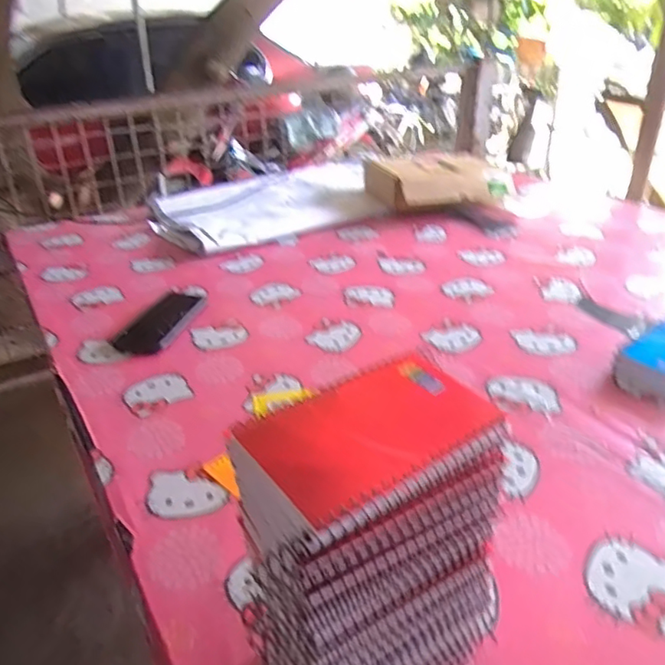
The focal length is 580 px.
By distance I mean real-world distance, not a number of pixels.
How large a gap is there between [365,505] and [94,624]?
4.455ft

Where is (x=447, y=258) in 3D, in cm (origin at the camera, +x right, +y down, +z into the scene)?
(21.0, -13.6, 106.5)

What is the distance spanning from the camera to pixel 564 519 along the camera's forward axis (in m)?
0.534

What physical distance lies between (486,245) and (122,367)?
0.702 m

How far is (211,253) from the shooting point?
1.078 m

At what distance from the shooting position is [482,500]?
0.323 metres

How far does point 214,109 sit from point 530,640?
55.17 inches

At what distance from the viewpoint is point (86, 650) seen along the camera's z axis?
1.321 m

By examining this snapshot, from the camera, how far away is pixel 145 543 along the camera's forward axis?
1.682 feet

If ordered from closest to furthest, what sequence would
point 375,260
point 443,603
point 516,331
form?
point 443,603
point 516,331
point 375,260

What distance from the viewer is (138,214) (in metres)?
1.350

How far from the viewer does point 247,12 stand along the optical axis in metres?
2.413

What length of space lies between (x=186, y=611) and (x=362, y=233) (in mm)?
857

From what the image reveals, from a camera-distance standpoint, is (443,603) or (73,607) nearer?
(443,603)

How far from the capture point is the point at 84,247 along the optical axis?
1205mm

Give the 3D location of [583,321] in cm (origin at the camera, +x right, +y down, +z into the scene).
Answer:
(36.9, -1.6, 85.2)

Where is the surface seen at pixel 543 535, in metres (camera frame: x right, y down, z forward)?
(0.189, 0.181, 0.519)

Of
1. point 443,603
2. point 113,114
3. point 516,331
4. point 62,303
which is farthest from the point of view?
point 113,114

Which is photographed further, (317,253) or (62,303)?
(317,253)

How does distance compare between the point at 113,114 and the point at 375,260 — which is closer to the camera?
the point at 375,260

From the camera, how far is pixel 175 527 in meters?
0.536

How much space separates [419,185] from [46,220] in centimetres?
83.9

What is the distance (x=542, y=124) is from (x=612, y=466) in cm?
177.8
